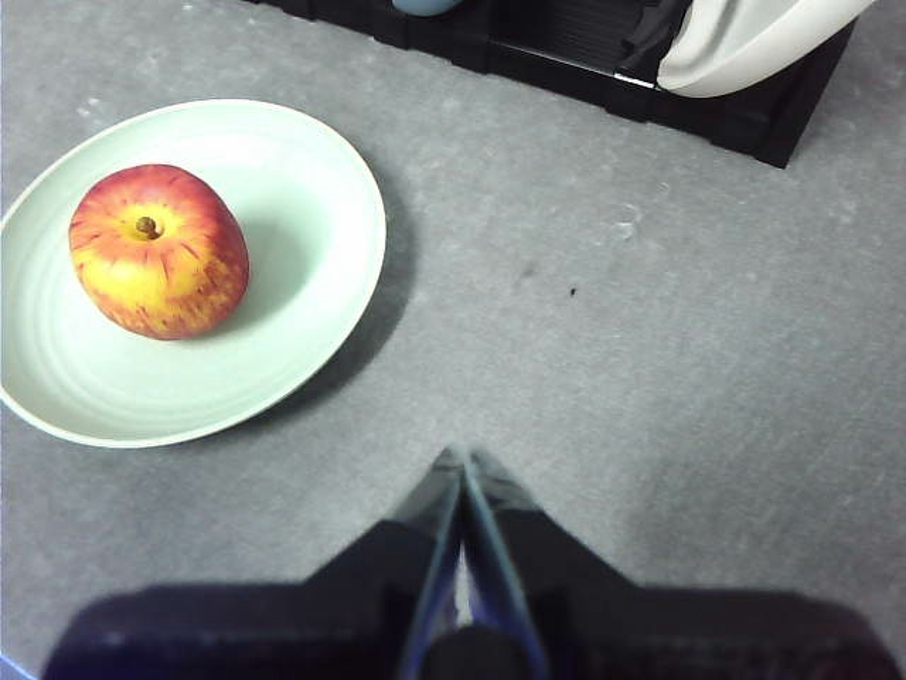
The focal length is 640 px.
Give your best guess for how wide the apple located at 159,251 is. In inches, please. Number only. 2.5
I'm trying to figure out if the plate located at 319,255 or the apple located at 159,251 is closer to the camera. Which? apple
